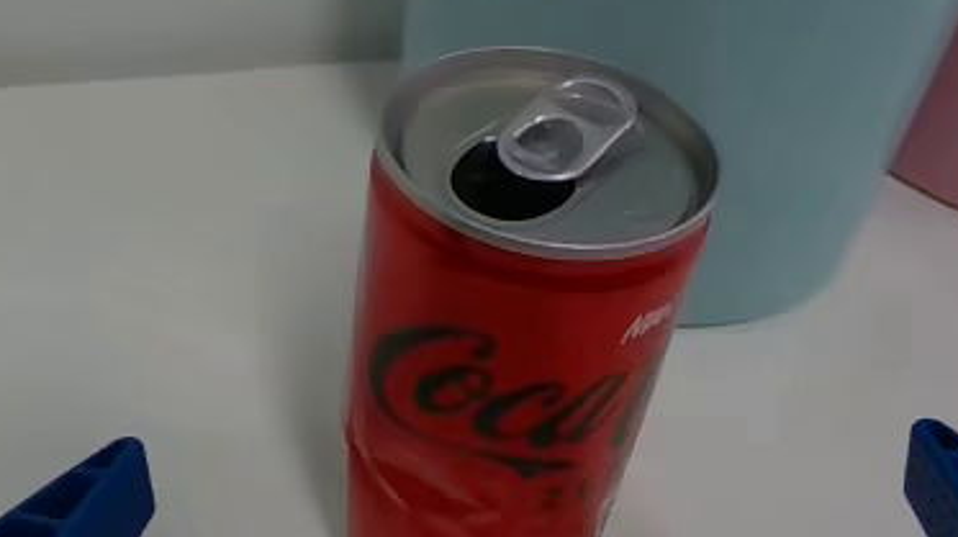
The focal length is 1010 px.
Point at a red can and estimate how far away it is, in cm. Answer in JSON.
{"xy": [522, 366], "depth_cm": 14.4}
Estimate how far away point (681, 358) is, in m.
0.264
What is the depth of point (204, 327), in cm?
24.5
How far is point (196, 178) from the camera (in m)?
0.291
